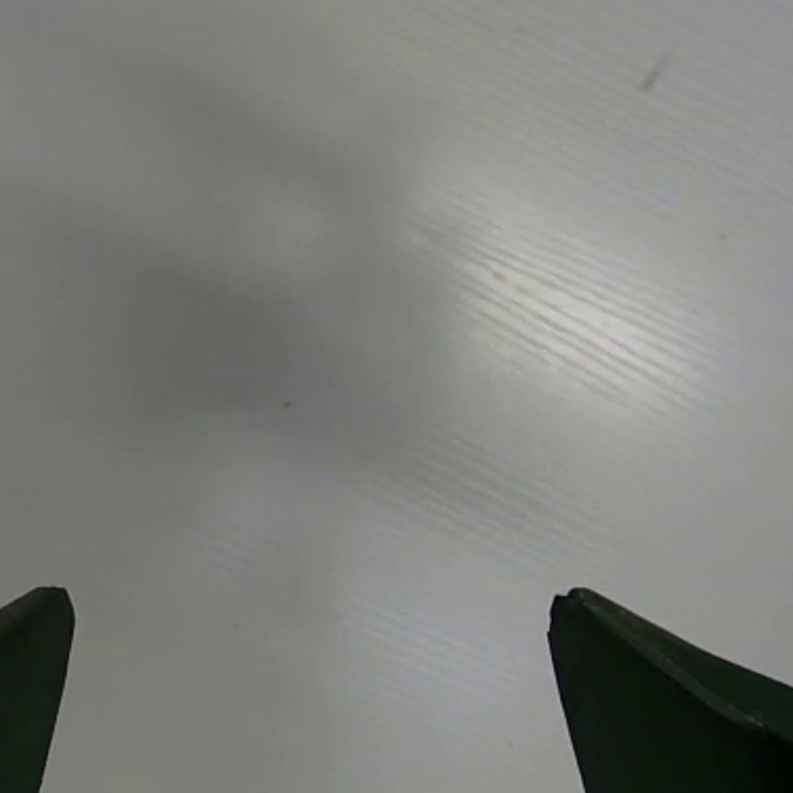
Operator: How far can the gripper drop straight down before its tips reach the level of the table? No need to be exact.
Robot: 0.16 metres
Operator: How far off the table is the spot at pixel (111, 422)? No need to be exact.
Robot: 0.00 metres
